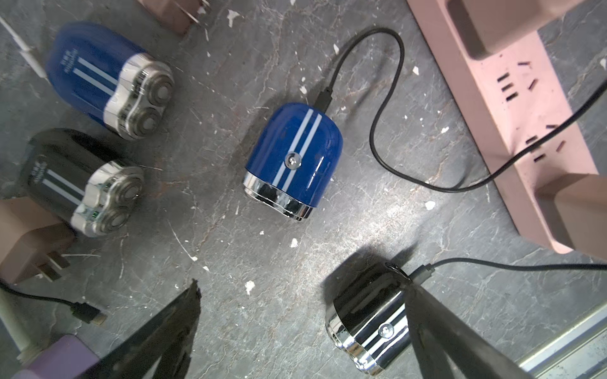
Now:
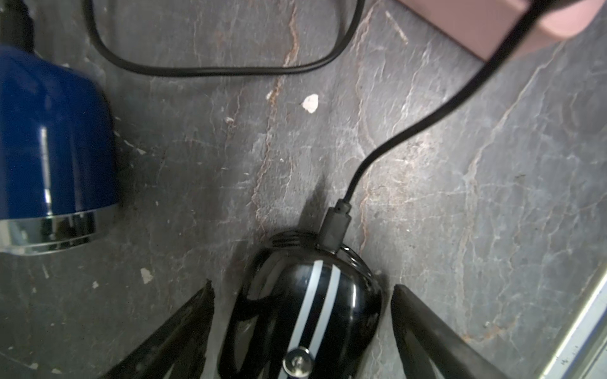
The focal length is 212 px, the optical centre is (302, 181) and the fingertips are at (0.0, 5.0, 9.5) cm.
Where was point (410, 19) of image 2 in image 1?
[495, 194]
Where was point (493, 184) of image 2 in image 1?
[493, 291]
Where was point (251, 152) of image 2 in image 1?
[388, 211]
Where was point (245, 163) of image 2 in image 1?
[381, 215]
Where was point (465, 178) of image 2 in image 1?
[482, 281]
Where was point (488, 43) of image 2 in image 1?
[526, 228]
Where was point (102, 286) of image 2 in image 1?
[265, 236]
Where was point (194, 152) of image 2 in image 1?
[358, 195]
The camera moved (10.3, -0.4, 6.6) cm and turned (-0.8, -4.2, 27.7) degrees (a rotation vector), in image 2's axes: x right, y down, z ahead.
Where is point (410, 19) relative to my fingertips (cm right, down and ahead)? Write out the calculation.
Match in image 1: (495, 194)
Lens distortion: small
Without the rotation = (495, 194) rotated by (0.8, 4.2, -27.7) degrees = (507, 90)
Disparity in x = 507 - 410 = 97 px
Pixels from centre = 507 - 302 = 205 px
Depth = (focal length * move right - pixels from centre * move ahead) / disparity = (212 * 10.3 - 205 * 6.6) / 97 = (2183.6 - 1353) / 97 = 830.6 / 97 = 8.6 cm
Right of the camera ~ 4.4 cm
Down from the camera ~ -6.1 cm
Offset = (right, down, depth) - fingertips = (4.4, -6.1, 8.6) - (0.0, 5.0, 9.5) = (4.4, -11.1, -0.9) cm
Between the fingers? no
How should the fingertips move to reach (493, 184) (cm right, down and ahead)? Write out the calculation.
Match in image 1: (493, 291)
Lens distortion: small, but non-square pixels can throw off triangulation
Depth ~ 9.4 cm
Right of the camera = (x - centre x) * depth / focal length = (493 - 302) * 9.4 / 212 = 8.5 cm
Down from the camera = (y - centre y) * depth / focal length = (184 - 181) * 9.4 / 212 = 0.1 cm
Offset = (right, down, depth) - fingertips = (8.5, 0.1, 9.4) - (0.0, 5.0, 9.5) = (8.5, -4.9, -0.1) cm
Between the fingers? no
